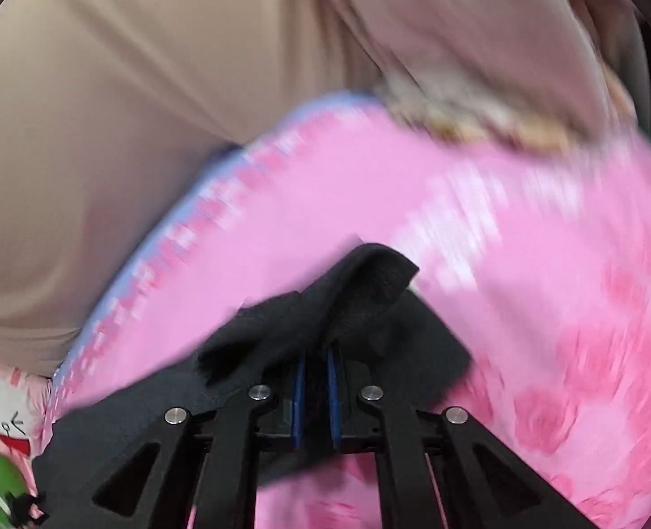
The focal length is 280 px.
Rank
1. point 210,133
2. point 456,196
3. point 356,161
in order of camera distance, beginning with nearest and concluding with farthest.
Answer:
point 456,196 < point 356,161 < point 210,133

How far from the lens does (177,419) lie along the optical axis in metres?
0.060

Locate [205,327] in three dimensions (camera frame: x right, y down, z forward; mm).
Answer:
(-106, 55, 222)

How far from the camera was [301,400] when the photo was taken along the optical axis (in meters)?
0.077

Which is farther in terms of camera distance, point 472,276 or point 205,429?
point 472,276

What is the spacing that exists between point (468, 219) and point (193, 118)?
1.274ft

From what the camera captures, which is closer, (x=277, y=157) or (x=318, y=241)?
(x=318, y=241)

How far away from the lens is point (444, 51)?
206 millimetres

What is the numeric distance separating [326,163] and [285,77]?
7.72 inches

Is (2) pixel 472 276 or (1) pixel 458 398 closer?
(1) pixel 458 398

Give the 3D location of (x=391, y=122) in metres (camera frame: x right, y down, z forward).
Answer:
(0.069, -0.146, 0.249)

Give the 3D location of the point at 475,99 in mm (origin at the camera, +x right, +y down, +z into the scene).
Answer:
(155, -169, 211)

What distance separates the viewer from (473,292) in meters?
0.123

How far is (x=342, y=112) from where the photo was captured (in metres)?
0.310

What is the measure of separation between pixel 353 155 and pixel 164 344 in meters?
0.270

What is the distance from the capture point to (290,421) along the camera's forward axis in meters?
0.069

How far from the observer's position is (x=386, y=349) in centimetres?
12.0

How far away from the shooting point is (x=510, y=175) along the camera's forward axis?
0.151 m

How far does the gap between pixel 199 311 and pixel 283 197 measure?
138 mm

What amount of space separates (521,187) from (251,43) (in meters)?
0.359

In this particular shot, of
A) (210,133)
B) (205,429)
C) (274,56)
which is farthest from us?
(210,133)

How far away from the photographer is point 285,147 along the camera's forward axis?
1.067 ft

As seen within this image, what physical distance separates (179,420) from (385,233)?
156 millimetres
